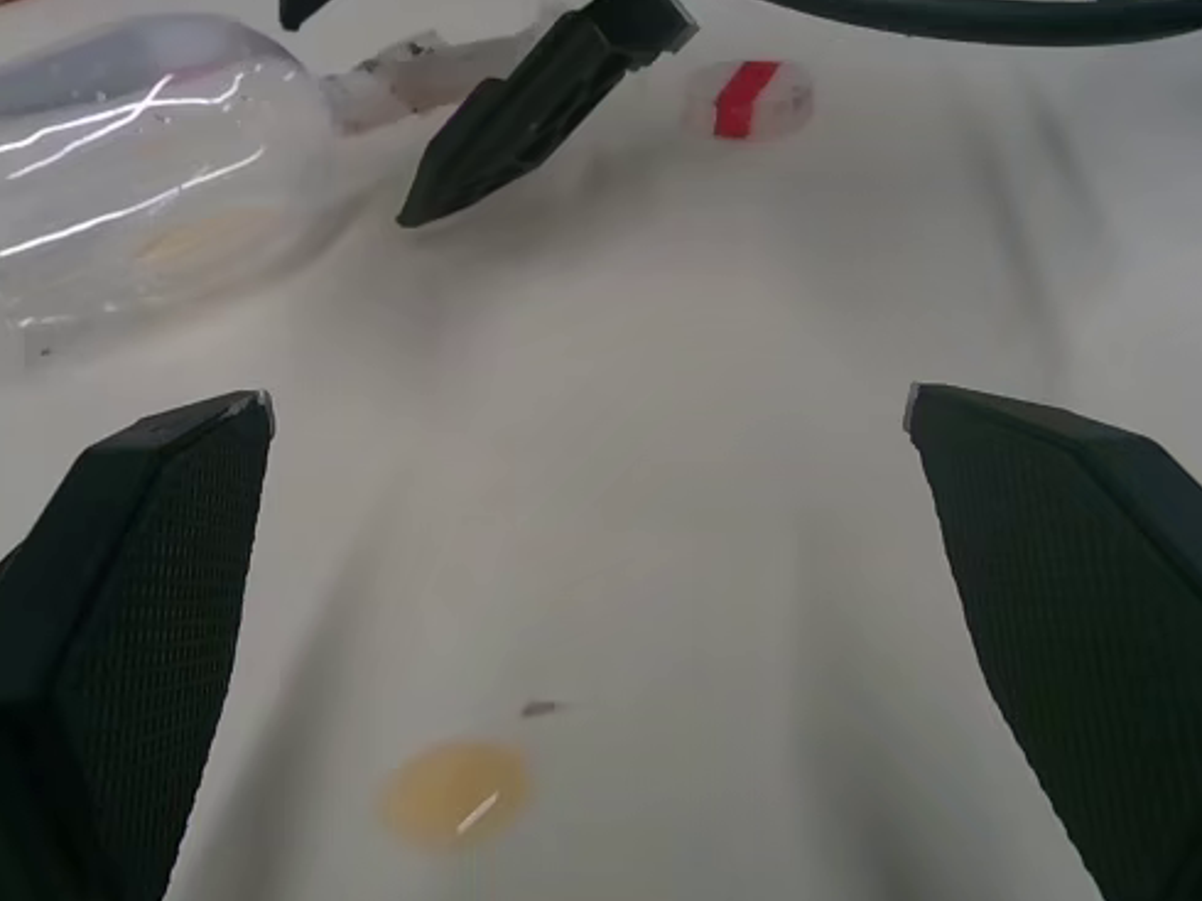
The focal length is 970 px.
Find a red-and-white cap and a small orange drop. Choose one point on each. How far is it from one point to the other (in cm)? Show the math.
Red-and-white cap: at (746, 101), depth ≈ 29.8 cm
Small orange drop: at (455, 791), depth ≈ 14.0 cm
Difference in the image plane ≈ 16.1 cm
Depth difference = 29.8 - 14.0 = 15.8 cm
Total distance = √(difference in the image plane² + depth difference²) = √(16.1² + 15.8²) = 22.6 cm
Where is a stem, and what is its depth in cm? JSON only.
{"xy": [386, 74], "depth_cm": 30.0}
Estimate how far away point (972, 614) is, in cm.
8.9
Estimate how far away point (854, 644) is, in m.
0.150
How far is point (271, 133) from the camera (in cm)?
23.8
